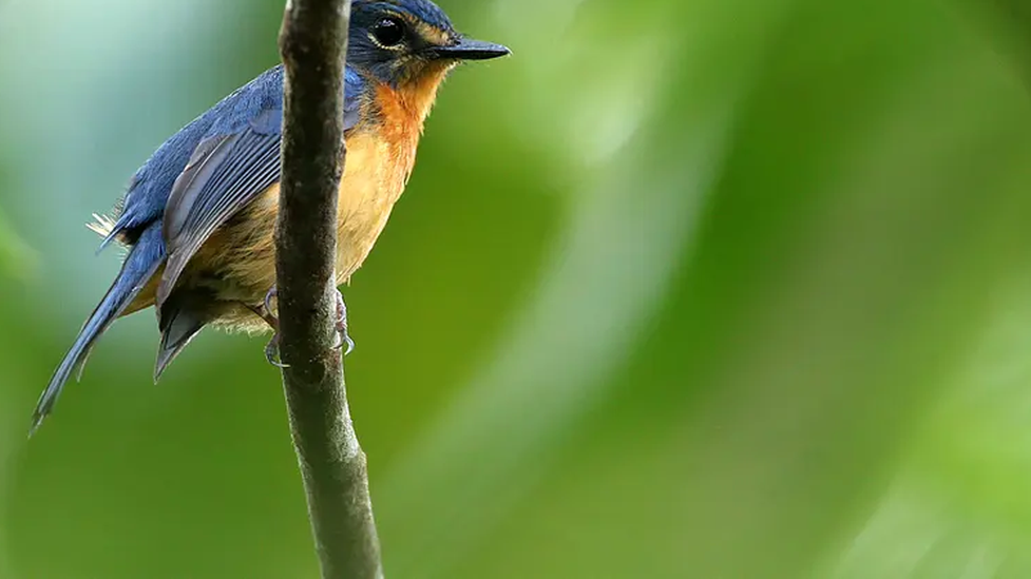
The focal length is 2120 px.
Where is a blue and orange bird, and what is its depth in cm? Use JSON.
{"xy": [240, 174], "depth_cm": 44.6}
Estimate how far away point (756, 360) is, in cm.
23.4
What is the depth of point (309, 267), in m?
0.33
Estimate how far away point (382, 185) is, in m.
0.46
